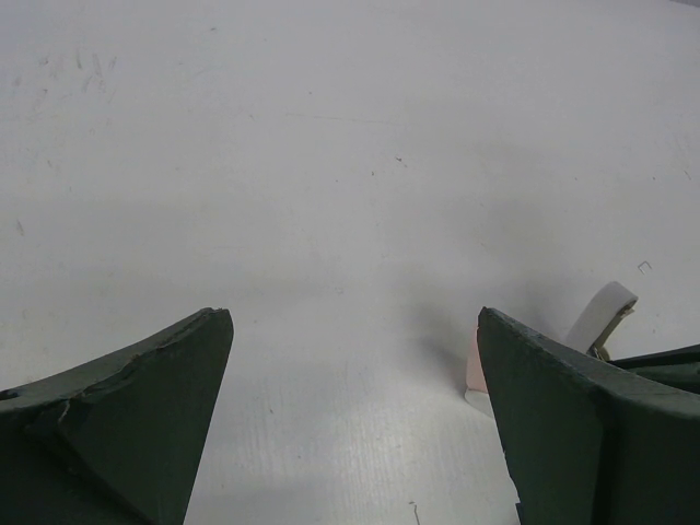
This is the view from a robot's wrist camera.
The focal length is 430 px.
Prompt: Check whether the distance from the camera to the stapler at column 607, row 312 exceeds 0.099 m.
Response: Yep

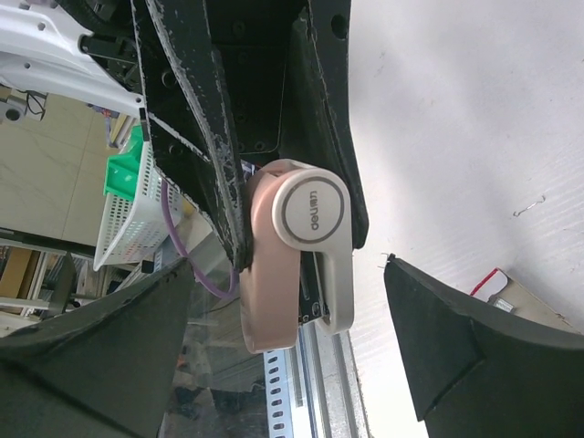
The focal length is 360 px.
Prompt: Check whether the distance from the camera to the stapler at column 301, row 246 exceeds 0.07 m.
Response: Yep

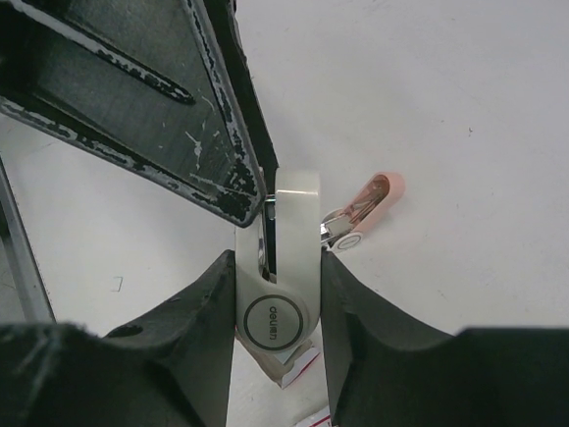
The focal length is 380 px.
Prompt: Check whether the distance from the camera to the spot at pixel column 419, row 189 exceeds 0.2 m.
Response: Yep

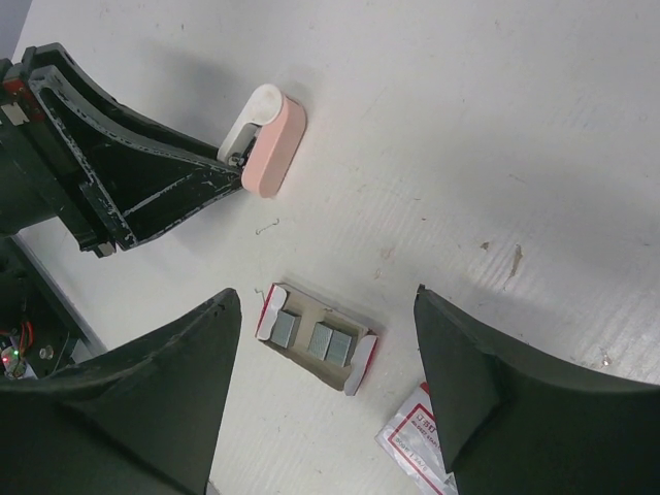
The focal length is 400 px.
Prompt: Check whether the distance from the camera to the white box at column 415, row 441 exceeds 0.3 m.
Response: Nope

